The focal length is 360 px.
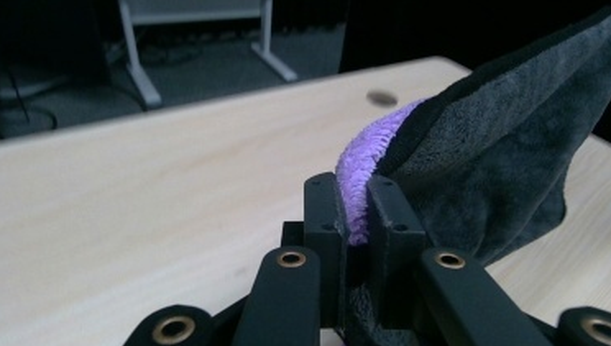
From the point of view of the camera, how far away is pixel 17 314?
248mm

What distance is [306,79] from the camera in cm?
214.1

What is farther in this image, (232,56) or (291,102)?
(232,56)

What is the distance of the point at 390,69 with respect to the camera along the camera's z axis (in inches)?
25.21

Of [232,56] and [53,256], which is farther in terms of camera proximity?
[232,56]

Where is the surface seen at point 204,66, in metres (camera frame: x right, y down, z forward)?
(-0.588, -0.623, 2.108)

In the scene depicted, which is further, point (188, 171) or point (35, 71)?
point (35, 71)

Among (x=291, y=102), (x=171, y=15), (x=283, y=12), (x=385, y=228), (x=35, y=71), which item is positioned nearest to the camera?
(x=385, y=228)

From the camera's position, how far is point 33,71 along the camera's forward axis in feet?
5.506

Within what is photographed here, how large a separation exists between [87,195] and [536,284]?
421mm

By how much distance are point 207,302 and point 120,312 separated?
60 millimetres

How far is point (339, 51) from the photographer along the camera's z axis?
2547 millimetres

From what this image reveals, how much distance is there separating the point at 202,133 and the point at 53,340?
25.4cm

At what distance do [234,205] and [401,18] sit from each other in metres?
1.248

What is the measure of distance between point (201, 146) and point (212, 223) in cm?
11.8

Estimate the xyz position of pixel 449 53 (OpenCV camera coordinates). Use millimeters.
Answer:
(479, -399, 1174)

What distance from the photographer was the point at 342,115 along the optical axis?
500 mm

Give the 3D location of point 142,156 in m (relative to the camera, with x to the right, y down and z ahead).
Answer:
(-0.175, -0.018, 0.389)

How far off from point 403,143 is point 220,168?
0.293m

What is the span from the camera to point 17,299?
0.256m

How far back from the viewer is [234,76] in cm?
205.6

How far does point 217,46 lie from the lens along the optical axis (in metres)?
2.345

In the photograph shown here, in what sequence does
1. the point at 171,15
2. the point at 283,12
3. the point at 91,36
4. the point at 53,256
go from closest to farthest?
the point at 53,256 < the point at 91,36 < the point at 171,15 < the point at 283,12
